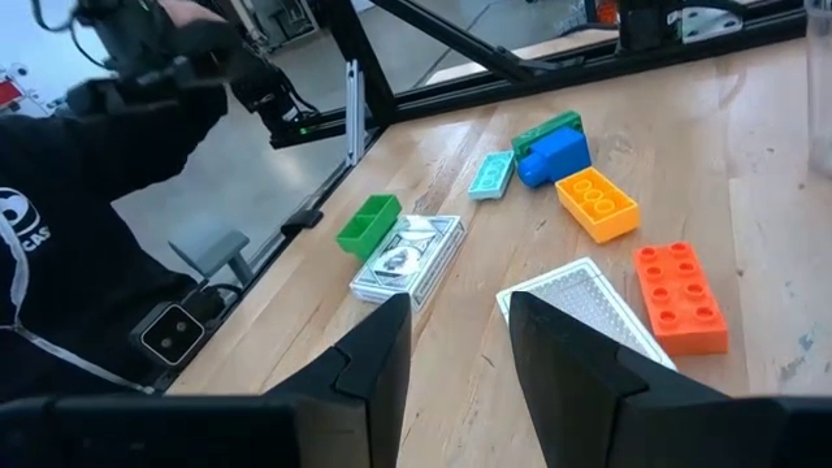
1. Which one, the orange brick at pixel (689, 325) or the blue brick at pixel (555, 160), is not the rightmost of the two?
The blue brick.
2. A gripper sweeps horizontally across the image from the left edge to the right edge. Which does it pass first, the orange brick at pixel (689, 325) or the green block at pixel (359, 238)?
The green block.
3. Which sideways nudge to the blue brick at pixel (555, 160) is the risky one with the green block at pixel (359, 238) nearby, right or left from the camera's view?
Left.
